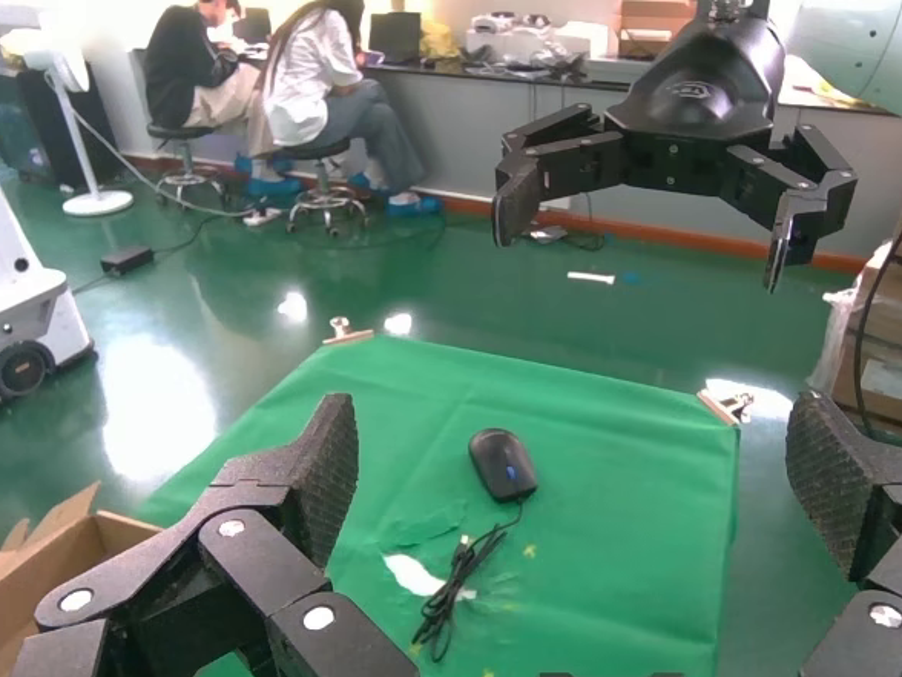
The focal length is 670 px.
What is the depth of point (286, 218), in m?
3.076
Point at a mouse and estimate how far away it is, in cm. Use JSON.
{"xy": [500, 459], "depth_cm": 72.4}
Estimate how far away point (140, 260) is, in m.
2.595
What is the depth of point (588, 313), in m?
2.480
